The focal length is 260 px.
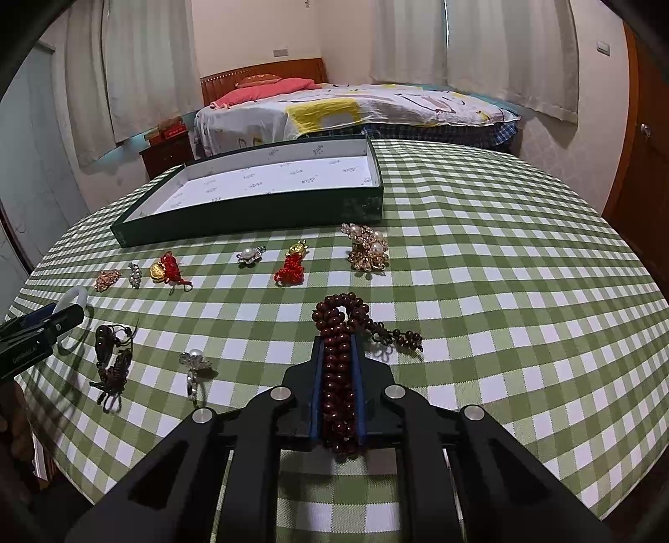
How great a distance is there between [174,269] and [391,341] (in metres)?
0.183

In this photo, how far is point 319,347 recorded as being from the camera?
10.6 centimetres

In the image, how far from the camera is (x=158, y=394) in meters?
0.116

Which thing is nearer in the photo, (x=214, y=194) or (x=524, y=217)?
(x=524, y=217)

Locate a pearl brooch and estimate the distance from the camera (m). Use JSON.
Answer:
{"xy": [251, 254], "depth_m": 0.196}

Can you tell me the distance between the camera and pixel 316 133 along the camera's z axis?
577mm

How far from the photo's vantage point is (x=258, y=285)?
178 mm

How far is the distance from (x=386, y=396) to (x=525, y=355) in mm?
107

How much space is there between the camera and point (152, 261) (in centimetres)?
21.6

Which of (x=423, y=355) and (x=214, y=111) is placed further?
(x=214, y=111)

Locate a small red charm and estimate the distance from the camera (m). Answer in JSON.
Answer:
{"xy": [293, 263], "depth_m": 0.177}

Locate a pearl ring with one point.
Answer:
(195, 368)

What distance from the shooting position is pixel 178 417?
10.7 centimetres

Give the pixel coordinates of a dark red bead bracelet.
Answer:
(340, 334)

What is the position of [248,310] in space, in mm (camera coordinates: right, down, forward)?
(-59, 20, 162)

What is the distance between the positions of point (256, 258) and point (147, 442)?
0.517 ft

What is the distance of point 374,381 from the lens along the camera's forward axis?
8.0 centimetres

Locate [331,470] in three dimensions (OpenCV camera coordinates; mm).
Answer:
(-3, 84, 90)

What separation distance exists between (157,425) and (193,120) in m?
2.613

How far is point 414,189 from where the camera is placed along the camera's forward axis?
0.274m

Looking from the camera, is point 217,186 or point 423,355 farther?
point 217,186
